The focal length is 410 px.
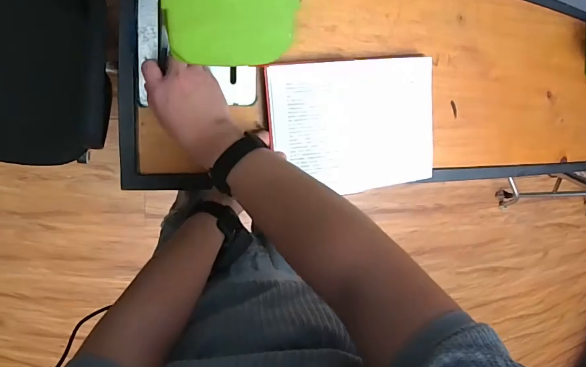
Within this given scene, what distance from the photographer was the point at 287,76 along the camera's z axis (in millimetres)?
596

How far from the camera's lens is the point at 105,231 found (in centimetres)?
147.1

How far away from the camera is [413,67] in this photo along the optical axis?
2.130ft

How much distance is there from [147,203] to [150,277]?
114.6 centimetres

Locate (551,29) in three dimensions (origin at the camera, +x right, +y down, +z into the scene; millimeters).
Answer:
(611, -325, 754)

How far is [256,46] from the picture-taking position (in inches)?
8.08

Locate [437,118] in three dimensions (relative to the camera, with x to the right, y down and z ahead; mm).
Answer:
(271, -114, 720)

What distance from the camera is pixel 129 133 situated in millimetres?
578

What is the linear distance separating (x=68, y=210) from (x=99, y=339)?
1.26 metres

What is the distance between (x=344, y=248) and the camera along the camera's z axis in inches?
13.79

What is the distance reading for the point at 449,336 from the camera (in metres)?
0.26

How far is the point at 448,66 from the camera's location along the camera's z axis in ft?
2.29

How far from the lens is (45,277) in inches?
58.17

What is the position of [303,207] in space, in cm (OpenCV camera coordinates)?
(0.9, 2.2, 37.2)
